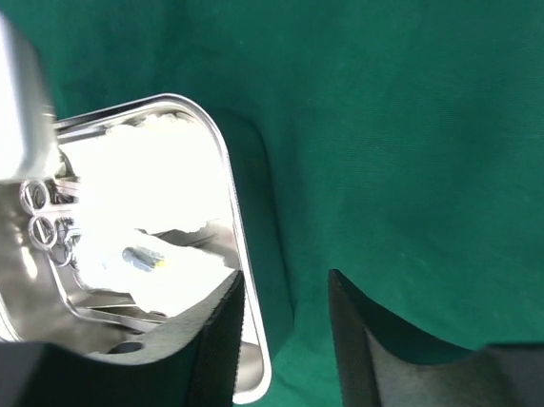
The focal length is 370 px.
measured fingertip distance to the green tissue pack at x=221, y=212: Not in view.
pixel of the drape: x=417, y=143
